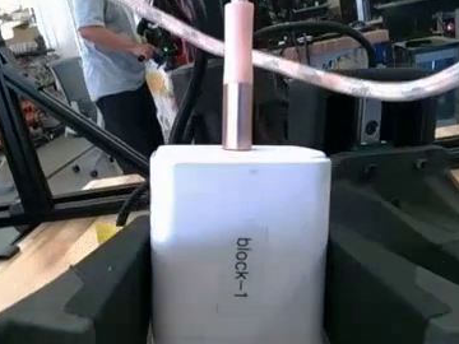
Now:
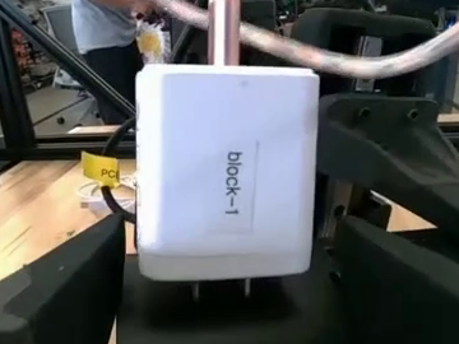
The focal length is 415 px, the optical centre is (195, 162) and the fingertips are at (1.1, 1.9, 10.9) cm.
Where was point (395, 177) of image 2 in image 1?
[410, 237]
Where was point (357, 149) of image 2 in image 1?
[367, 209]
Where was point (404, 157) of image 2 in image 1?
[416, 208]
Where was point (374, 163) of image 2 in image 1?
[385, 223]
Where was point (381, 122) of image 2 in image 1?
[390, 176]
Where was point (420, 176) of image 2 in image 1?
[435, 233]
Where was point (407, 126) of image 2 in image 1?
[417, 176]
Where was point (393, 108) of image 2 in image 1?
[400, 160]
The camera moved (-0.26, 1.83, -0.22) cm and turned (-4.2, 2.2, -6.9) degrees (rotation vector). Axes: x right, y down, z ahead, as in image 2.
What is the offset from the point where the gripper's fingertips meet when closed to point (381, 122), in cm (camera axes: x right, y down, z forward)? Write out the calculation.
In image 1: (390, 176)
Lens distortion: small
Without the rotation = (390, 176) rotated by (4.2, -2.2, 6.9) degrees = (369, 168)
Disparity in y = 168 - 122 = 46 px
Pixels from centre = 168 - 162 = 6 px
Depth = (focal length * move down - pixels from centre * move ahead) / disparity = (415 * 1.83 - 6 * (-0.22)) / 46 = (759.45 - (-1.32)) / 46 = 760.77 / 46 = 16.5 cm
Right of the camera = (x - centre x) * depth / focal length = (381 - 195) * 16.5 / 415 = 7.4 cm
Down from the camera = (y - centre y) * depth / focal length = (122 - 162) * 16.5 / 415 = -1.6 cm
From the fingertips = (right, down, depth) - fingertips = (7.4, -1.6, 16.5) - (1.1, 1.9, 10.9) = (6.3, -3.5, 5.6) cm
Between the fingers? no
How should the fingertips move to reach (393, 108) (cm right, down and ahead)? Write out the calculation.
In image 1: (400, 160)
Lens distortion: small
Without the rotation = (400, 160) rotated by (4.2, -2.2, 6.9) degrees = (381, 153)
Disparity in y = 153 - 108 = 45 px
Pixels from centre = 153 - 162 = -9 px
Depth = (focal length * move down - pixels from centre * move ahead) / disparity = (415 * 1.83 - (-9) * (-0.22)) / 45 = (759.45 - 1.98) / 45 = 757.47 / 45 = 16.8 cm
Right of the camera = (x - centre x) * depth / focal length = (393 - 195) * 16.8 / 415 = 8.0 cm
Down from the camera = (y - centre y) * depth / focal length = (108 - 162) * 16.8 / 415 = -2.2 cm
From the fingertips = (right, down, depth) - fingertips = (8.0, -2.2, 16.8) - (1.1, 1.9, 10.9) = (6.9, -4.1, 5.9) cm
Between the fingers? no
